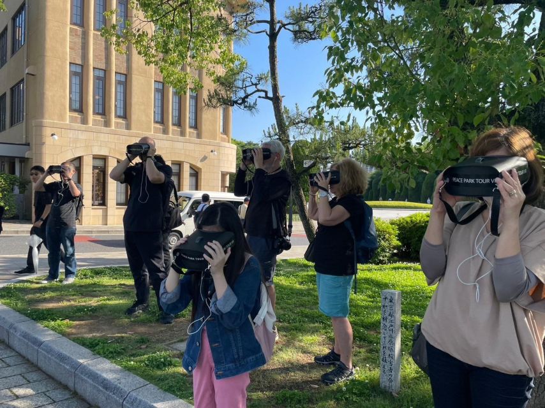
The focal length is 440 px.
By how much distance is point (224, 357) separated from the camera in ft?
7.30

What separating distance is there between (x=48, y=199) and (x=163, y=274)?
3.13 metres

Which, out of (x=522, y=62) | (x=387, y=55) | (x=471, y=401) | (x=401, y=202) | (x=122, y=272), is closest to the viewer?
(x=471, y=401)

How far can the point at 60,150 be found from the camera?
19.0 metres

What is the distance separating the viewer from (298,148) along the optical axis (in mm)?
8578

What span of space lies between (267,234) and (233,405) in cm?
207

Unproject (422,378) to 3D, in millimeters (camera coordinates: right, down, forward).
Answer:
(1211, 1406, 3520)

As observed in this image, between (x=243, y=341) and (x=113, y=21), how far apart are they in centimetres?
2046

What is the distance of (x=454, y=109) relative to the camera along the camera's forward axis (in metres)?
2.86

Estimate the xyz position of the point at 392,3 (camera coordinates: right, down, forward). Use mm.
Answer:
(1021, -1703, 3707)

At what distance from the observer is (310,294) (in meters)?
6.40

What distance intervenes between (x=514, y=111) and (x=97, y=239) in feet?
47.4

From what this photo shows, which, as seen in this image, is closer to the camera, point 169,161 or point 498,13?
point 498,13

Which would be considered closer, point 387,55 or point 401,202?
point 387,55

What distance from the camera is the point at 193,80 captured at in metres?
9.56

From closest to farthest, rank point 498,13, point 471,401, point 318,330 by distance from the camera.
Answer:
point 471,401 → point 498,13 → point 318,330

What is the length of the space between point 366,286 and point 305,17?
5.10 meters

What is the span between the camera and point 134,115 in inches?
824

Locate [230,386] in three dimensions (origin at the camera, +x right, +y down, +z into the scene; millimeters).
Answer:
(-215, 939, 2252)

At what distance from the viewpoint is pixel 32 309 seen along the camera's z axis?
495 cm

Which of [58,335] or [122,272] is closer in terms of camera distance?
[58,335]

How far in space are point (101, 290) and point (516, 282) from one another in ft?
18.7

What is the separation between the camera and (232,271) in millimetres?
2273
